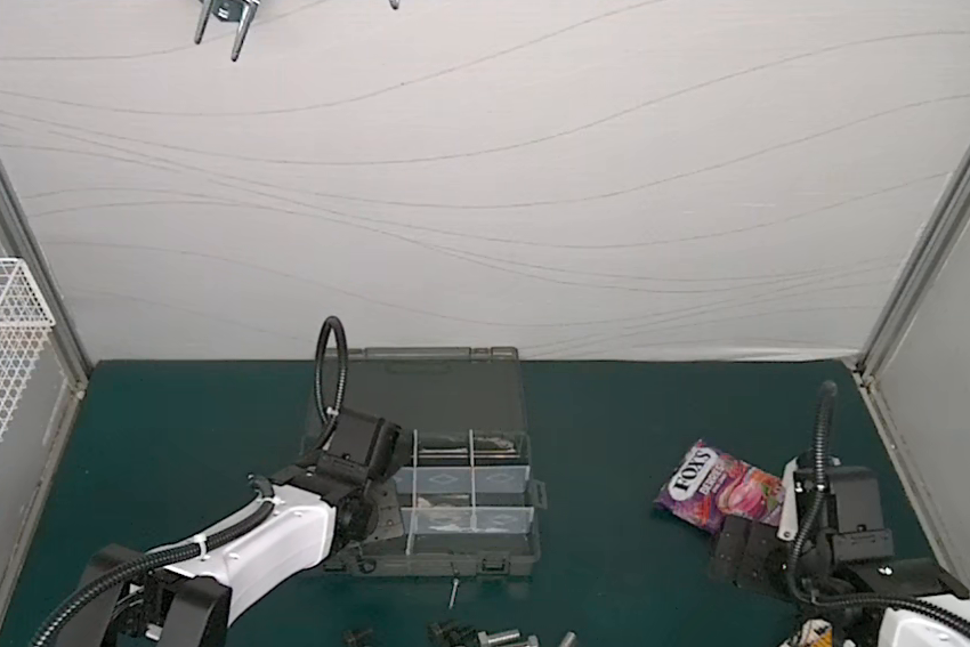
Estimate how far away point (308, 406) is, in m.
1.165
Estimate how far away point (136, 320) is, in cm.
120.1
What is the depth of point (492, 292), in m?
1.172
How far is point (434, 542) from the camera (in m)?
1.052
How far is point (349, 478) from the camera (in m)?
0.773
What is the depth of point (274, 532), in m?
0.625
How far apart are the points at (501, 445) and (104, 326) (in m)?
0.604
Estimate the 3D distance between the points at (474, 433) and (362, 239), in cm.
29.7
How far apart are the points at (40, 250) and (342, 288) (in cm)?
40.1
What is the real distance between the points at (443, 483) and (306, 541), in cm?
43.6
